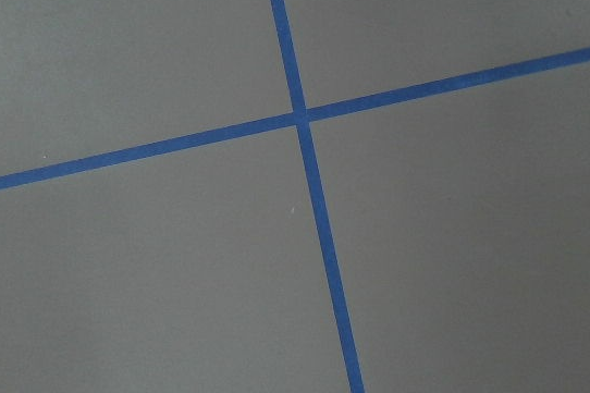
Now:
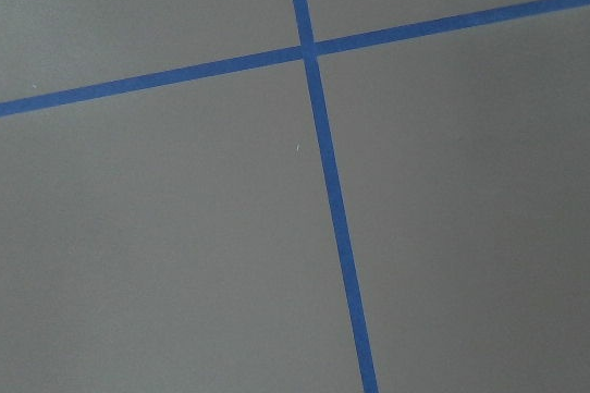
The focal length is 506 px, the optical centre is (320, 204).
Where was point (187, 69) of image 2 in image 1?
[187, 137]
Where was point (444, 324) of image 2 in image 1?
[437, 378]
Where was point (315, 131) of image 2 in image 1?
[309, 194]
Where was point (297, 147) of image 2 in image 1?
[292, 210]
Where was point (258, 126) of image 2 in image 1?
[255, 191]
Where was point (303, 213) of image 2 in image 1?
[299, 273]
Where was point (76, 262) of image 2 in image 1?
[89, 322]
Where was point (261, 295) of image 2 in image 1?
[262, 351]
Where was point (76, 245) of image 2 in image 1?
[88, 306]
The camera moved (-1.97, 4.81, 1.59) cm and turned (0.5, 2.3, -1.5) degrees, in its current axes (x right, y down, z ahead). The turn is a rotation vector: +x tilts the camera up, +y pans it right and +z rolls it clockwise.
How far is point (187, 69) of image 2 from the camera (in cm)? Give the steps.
Match in image 1: (187, 137)
Lens distortion: small
Corrected for the turn = (187, 137) rotated by (-0.5, -2.3, 1.5) degrees = (167, 137)
Parallax in y = 137 - 69 = 68 px
Pixels from centre = 137 - 204 = -67 px
Depth = (focal length × move down - pixels from centre × move ahead) / parallax = (506 × 4.81 - (-67) × 1.59) / 68 = (2433.86 - (-106.53)) / 68 = 2540.39 / 68 = 37.4 cm
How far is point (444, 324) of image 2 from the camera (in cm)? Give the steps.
Match in image 1: (437, 378)
Lens distortion: small
Corrected for the turn = (437, 378) rotated by (-0.5, -2.3, 1.5) degrees = (412, 384)
Parallax in y = 384 - 324 = 60 px
Pixels from centre = 384 - 204 = 180 px
Depth = (focal length × move down - pixels from centre × move ahead) / parallax = (506 × 4.81 - 180 × 1.59) / 60 = (2433.86 - 286.2) / 60 = 2147.66 / 60 = 35.8 cm
